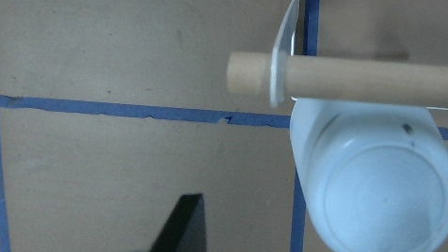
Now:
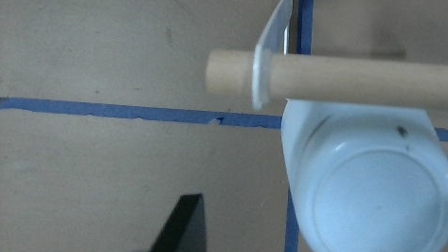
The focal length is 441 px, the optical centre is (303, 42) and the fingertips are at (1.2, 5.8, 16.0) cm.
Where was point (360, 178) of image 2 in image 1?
[368, 172]
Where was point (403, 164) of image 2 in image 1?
[408, 159]
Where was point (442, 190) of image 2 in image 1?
[445, 184]
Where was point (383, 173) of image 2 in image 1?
[389, 168]
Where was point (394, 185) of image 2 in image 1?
[400, 179]
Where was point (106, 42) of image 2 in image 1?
[119, 43]
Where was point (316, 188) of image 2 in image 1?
[327, 181]
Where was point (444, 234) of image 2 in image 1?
[447, 226]
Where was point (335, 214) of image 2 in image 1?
[345, 206]
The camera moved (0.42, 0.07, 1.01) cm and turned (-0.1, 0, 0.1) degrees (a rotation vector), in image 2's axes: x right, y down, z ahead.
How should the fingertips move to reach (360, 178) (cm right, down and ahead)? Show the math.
Same point in image 1: (368, 172)
Lens distortion: small
With the camera's turn undone = (368, 172) rotated by (0.1, 0, -0.1) degrees = (368, 171)
Disparity in x = 368 - 360 = 8 px, too small to triangulate
Depth ≈ 14.9 cm
Right of the camera = (x - centre x) × depth / focal length = (360 - 303) × 14.9 / 441 = 1.9 cm
Down from the camera = (y - centre y) × depth / focal length = (178 - 42) × 14.9 / 441 = 4.6 cm
Offset = (right, down, depth) - fingertips = (1.9, 4.6, 14.9) - (1.2, 5.8, 16.0) = (0.7, -1.2, -1.1) cm
Between the fingers? maybe
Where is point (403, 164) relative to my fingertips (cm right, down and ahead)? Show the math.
Same point in image 1: (408, 159)
Lens distortion: small
With the camera's turn undone = (408, 159) rotated by (0.1, 0, -0.1) degrees = (408, 158)
Disparity in y = 158 - 164 = -6 px, too small to triangulate
Depth ≈ 14.8 cm
Right of the camera = (x - centre x) × depth / focal length = (403 - 303) × 14.8 / 441 = 3.4 cm
Down from the camera = (y - centre y) × depth / focal length = (164 - 42) × 14.8 / 441 = 4.1 cm
Offset = (right, down, depth) - fingertips = (3.4, 4.1, 14.8) - (1.2, 5.8, 16.0) = (2.2, -1.7, -1.2) cm
Between the fingers? maybe
